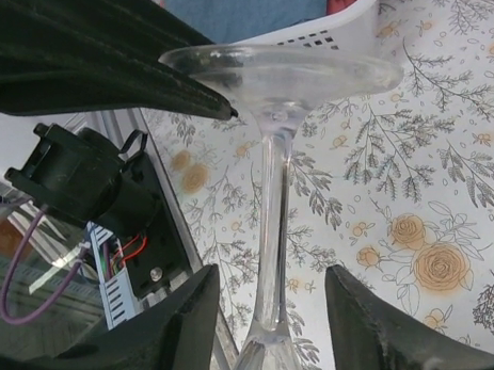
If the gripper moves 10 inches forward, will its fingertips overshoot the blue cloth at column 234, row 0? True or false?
false
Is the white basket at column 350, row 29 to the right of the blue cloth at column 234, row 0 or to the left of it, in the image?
right
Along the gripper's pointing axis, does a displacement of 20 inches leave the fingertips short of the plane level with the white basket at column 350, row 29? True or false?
false
